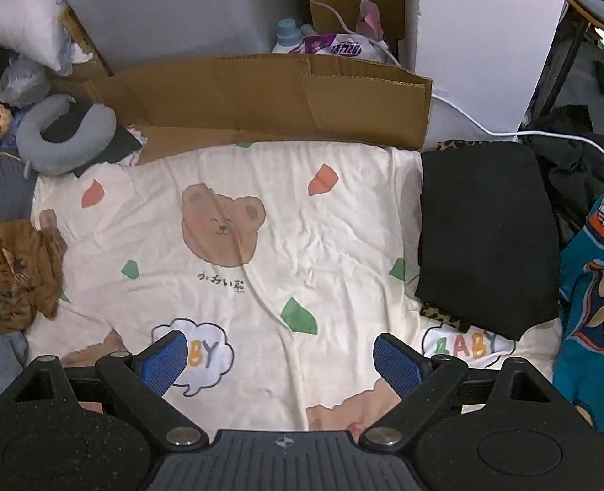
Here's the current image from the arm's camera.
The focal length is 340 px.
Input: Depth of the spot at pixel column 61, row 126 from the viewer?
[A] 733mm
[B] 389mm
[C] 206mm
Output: [A] 733mm
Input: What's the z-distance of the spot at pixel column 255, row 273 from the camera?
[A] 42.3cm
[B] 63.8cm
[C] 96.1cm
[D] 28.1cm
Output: [B] 63.8cm
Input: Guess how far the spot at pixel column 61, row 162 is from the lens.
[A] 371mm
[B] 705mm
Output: [B] 705mm
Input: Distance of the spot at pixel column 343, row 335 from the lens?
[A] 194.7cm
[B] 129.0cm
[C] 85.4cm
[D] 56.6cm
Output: [D] 56.6cm
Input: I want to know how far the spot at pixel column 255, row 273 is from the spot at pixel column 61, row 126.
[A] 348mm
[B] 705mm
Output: [B] 705mm
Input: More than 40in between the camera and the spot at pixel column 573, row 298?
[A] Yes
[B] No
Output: [B] No
